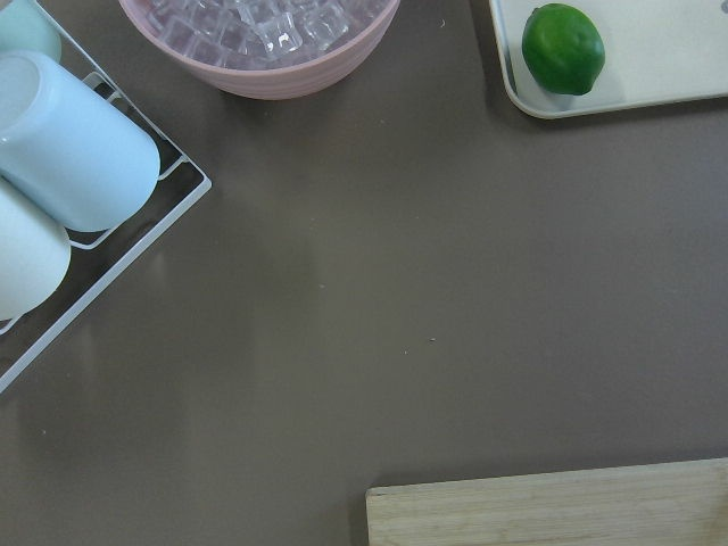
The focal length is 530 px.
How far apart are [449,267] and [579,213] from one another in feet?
0.353

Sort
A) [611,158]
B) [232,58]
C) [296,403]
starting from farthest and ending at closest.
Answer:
1. [611,158]
2. [296,403]
3. [232,58]

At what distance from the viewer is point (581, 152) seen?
40.9 centimetres

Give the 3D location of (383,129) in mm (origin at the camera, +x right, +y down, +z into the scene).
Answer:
(15, -115, 415)

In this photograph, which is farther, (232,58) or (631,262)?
(631,262)

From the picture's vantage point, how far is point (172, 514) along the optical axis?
1.213ft

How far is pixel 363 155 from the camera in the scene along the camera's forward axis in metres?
0.412

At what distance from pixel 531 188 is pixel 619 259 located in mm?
84

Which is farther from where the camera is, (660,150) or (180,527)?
(660,150)

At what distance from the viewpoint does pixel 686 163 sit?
0.407 metres

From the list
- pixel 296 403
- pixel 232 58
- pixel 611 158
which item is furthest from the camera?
pixel 611 158

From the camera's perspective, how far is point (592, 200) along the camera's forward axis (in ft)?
1.321

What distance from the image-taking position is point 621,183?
405 millimetres

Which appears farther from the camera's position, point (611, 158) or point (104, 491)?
point (611, 158)

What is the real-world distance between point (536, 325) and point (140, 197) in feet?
0.923

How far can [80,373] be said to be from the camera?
0.388 metres

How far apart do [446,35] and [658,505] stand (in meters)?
0.379

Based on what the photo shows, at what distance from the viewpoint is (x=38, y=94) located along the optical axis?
0.820 ft

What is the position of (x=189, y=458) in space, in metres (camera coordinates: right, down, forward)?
(-0.124, 0.130, 0.376)

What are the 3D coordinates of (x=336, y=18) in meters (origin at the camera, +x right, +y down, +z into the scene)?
(-0.019, -0.170, 0.349)

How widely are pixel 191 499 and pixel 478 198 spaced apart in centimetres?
30.2

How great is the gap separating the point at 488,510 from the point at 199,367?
8.85 inches

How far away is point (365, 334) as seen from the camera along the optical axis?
1.275 feet
